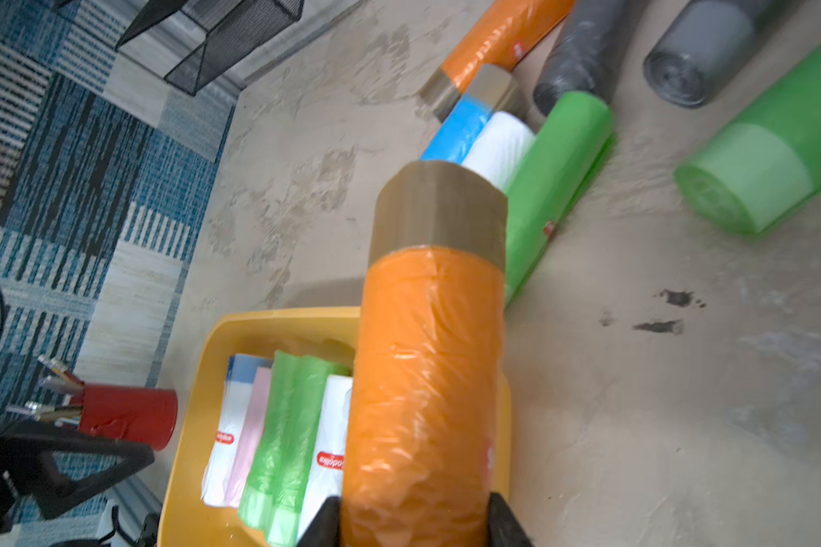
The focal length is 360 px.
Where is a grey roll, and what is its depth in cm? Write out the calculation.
Pixel: (586, 56)
Edge pixels: (555, 42), (619, 66)
Size in the image = √((619 − 555)² + (66 − 42)²) = 68 px
Real size ≈ 4.6 cm
Distance = focal length × real size ÷ size in the image = 360 × 4.6 ÷ 68 = 24.4 cm
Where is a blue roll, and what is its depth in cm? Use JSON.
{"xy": [469, 115], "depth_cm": 28.6}
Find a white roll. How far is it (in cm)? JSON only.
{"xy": [505, 140], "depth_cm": 26.0}
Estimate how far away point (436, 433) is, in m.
0.088
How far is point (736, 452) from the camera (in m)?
0.178
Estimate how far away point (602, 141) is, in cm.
23.8
